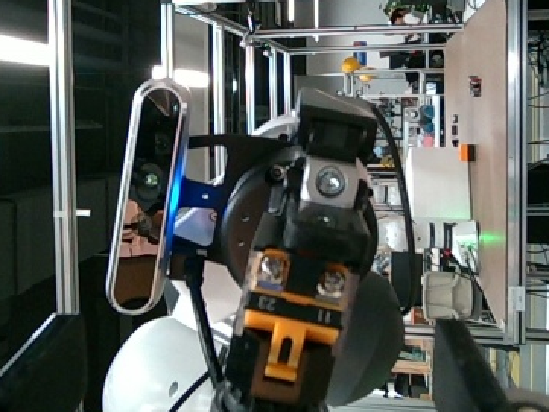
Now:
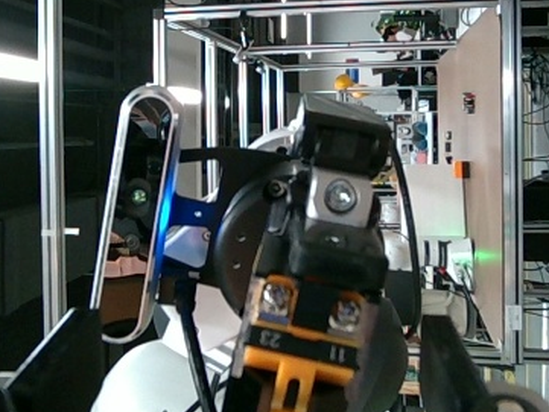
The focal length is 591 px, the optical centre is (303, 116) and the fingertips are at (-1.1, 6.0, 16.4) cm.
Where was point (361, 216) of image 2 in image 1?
[348, 199]
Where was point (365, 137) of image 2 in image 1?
[354, 128]
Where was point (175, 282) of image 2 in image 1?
[185, 259]
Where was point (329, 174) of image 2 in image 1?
[321, 161]
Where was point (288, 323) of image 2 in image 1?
[282, 290]
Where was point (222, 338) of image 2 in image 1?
[228, 311]
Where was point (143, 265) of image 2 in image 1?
[153, 246]
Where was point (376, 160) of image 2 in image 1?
[364, 149]
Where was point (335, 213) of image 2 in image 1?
[325, 196]
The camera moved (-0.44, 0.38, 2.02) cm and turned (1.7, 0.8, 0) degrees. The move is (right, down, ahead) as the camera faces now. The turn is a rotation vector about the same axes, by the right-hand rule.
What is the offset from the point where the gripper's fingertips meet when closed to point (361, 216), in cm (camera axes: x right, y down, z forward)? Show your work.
In image 1: (348, 199)
Lens distortion: small
Without the rotation = (348, 199) rotated by (-1.7, -0.8, 0) degrees = (340, 217)
Shift in x = 340 - 361 = -21 px
Pixels from centre = 340 - 303 = 37 px
Depth = (focal length * move right - pixels from centre * move ahead) / shift = (591 * (-0.44) - 37 * 2.02) / (-21) = (-260.04 - 74.74) / (-21) = -334.78 / (-21) = 15.9 cm
Right of the camera = (x - centre x) * depth / focal length = (361 - 303) * 15.9 / 591 = 1.6 cm
Down from the camera = (y - centre y) * depth / focal length = (216 - 116) * 15.9 / 591 = 2.7 cm
From the fingertips = (right, down, depth) - fingertips = (1.6, 2.7, 15.9) - (-1.1, 6.0, 16.4) = (2.7, -3.3, -0.5) cm
Is that point where the fingertips would close? no
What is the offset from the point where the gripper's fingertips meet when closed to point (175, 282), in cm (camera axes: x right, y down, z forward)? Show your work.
In image 1: (185, 259)
Lens distortion: small
Without the rotation = (185, 259) rotated by (-1.7, -0.8, 0) degrees = (175, 278)
Shift in y = 278 - 282 = -4 px, too small to triangulate
Depth ≈ 29.4 cm
Right of the camera = (x - centre x) * depth / focal length = (175 - 303) * 29.4 / 591 = -6.4 cm
Down from the camera = (y - centre y) * depth / focal length = (282 - 116) * 29.4 / 591 = 8.3 cm
From the fingertips = (right, down, depth) - fingertips = (-6.4, 8.3, 29.4) - (-1.1, 6.0, 16.4) = (-5.3, 2.3, 13.0) cm
Is that point where the fingertips would close? no
